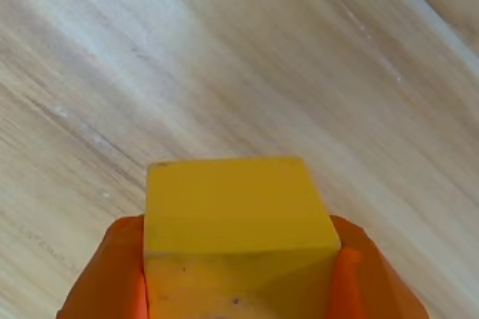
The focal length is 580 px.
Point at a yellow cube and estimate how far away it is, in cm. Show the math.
Pixel: (240, 239)
Edges: (144, 270), (331, 270)
Size in pixels = 331 - 144 = 187 px
True size ~ 4.1 cm
Depth = focal length * true size / size in pixels = 580 * 4.1 / 187 = 12.7 cm
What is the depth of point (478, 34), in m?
0.198
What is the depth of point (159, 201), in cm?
13.8
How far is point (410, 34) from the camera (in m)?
0.199
